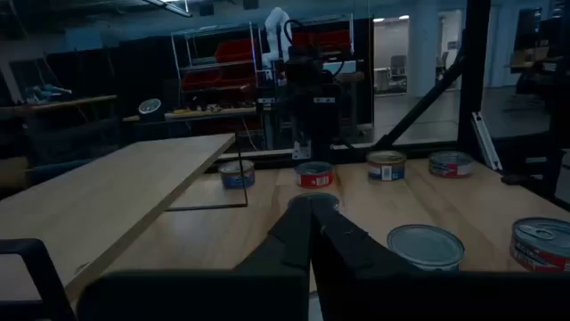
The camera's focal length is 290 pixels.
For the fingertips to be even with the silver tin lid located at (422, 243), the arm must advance 7.7 inches.
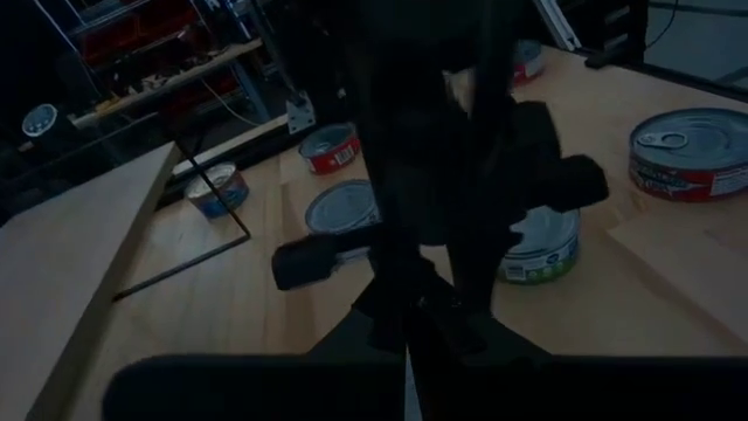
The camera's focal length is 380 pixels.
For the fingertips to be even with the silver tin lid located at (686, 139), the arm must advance 8.0 inches.
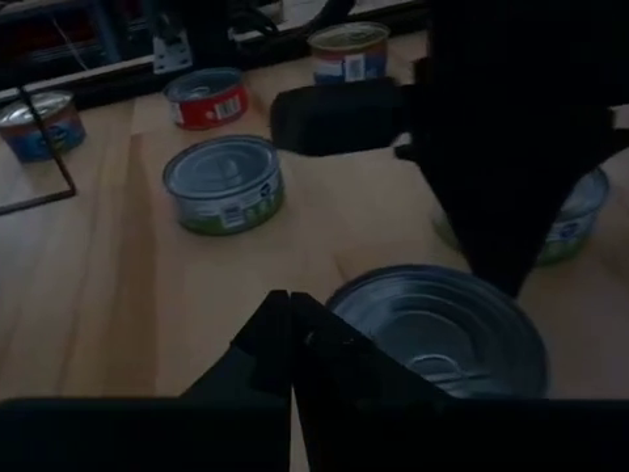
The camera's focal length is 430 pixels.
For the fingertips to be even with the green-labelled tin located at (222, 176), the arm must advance 7.4 inches.
